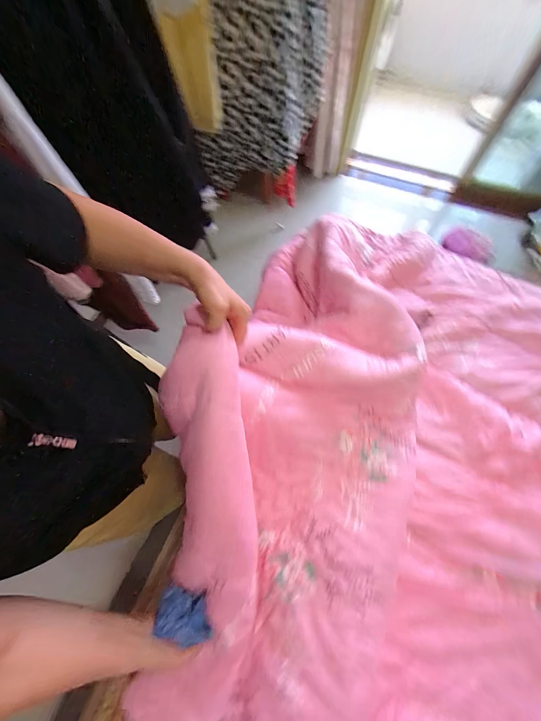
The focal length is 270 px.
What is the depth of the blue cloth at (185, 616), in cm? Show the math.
Endpoints: (181, 586), (181, 648)
Real size ≈ 10.1 cm
Apparent size = 648 - 586 = 62 px
Distance = focal length · real size / apparent size = 270 · 10.1 / 62 = 44.0 cm
